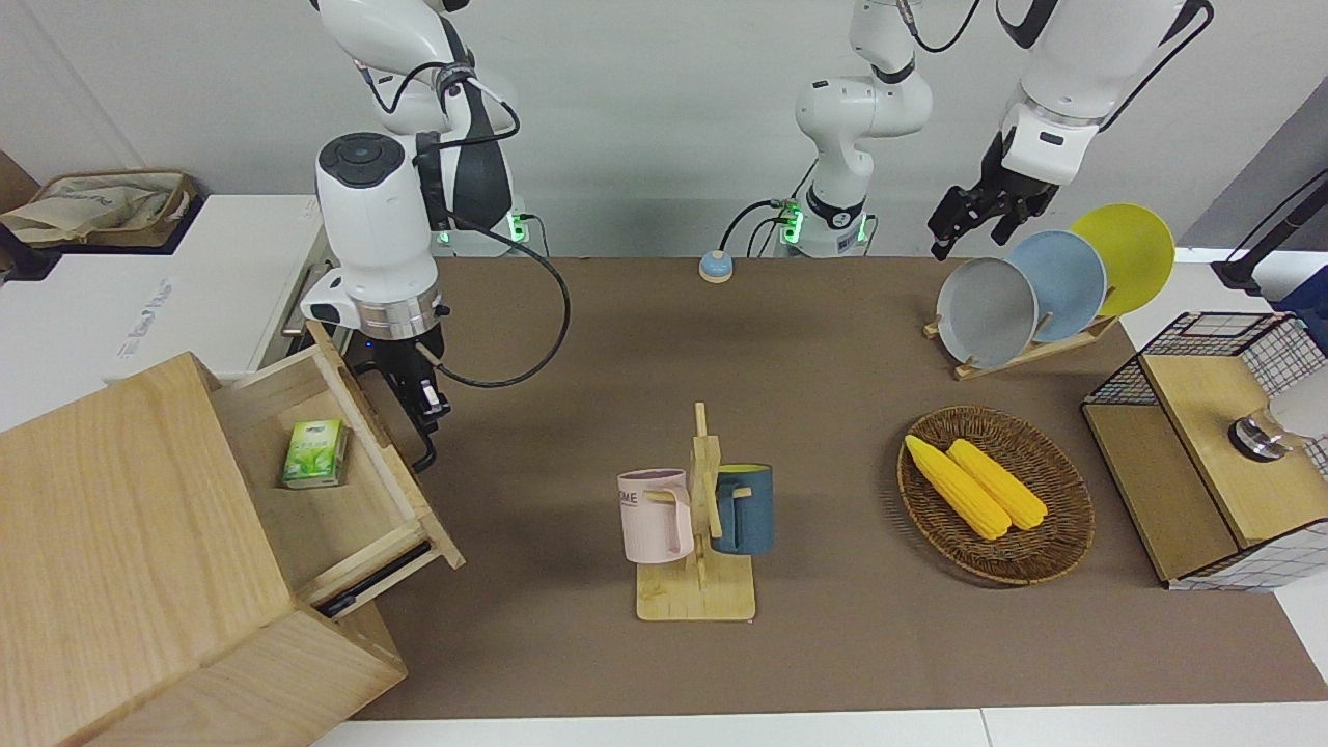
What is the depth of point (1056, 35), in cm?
57.2
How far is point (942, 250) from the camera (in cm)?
77.3
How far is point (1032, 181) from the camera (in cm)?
66.8
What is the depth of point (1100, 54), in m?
0.55
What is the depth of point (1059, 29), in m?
0.57
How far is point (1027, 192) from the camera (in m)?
0.68
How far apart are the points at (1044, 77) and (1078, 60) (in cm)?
3.5
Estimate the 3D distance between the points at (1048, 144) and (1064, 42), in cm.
8.7
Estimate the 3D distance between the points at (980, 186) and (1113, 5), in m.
0.21
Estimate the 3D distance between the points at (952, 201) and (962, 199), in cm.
1.1
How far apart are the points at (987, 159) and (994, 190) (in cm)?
3.5
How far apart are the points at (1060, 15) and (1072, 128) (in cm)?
10.0
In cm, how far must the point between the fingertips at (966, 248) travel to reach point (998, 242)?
4.5
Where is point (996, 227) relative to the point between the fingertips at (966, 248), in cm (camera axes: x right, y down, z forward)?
3.9, -2.7, 0.2
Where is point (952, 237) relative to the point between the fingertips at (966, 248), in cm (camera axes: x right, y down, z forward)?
-4.3, -0.2, -5.8
